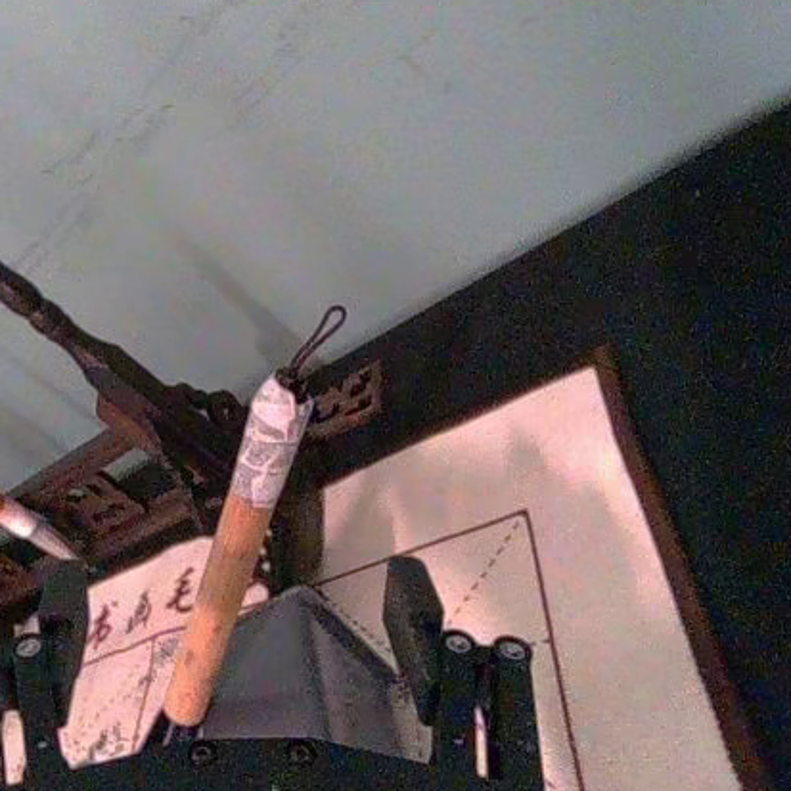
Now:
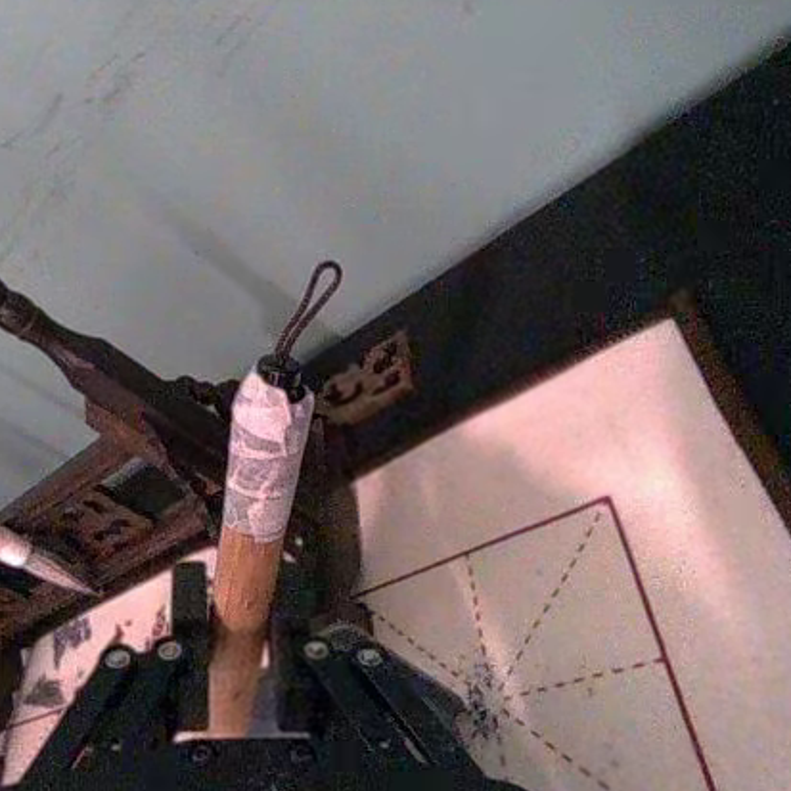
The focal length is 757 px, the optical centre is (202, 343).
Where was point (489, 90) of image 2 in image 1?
[464, 160]
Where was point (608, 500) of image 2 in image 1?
[525, 513]
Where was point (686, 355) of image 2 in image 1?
[599, 398]
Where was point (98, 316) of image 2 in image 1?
[111, 327]
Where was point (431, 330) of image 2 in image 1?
[403, 362]
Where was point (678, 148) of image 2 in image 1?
[620, 223]
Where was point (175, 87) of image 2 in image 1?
[195, 135]
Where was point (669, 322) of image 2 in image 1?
[590, 370]
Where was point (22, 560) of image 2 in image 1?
[29, 532]
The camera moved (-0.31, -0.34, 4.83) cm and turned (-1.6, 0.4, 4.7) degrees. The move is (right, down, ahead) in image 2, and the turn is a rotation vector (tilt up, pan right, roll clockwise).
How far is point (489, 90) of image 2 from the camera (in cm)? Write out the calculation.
Match in image 1: (464, 160)
Lens distortion: small
With the camera's turn undone = (464, 160) rotated by (1.6, -0.4, -4.7) degrees = (443, 117)
Parallax in x = 443 - 489 = -46 px
Pixels from centre = 443 - 202 = 241 px
Depth = (focal length * move right - pixels from centre * move ahead) / parallax = (757 * (-0.31) - 241 * 4.83) / (-46) = (-234.67 - 1164.03) / (-46) = -1398.7 / (-46) = 30.4 cm
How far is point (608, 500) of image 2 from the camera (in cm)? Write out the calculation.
Match in image 1: (525, 513)
Lens distortion: small
With the camera's turn undone = (525, 513) rotated by (1.6, -0.4, -4.7) degrees = (529, 464)
Parallax in x = 529 - 608 = -79 px
Pixels from centre = 529 - 202 = 327 px
Depth = (focal length * move right - pixels from centre * move ahead) / parallax = (757 * (-0.31) - 327 * 4.83) / (-79) = (-234.67 - 1579.41) / (-79) = -1814.08 / (-79) = 23.0 cm
